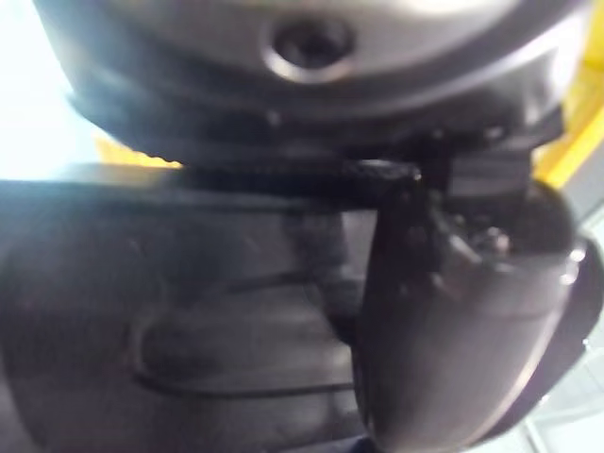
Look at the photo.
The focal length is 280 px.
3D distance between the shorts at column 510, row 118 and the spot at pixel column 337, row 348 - shorts not visible
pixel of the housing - column 170, row 310
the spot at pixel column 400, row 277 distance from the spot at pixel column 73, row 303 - 8 centimetres
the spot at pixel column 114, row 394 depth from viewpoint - 7 centimetres
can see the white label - no
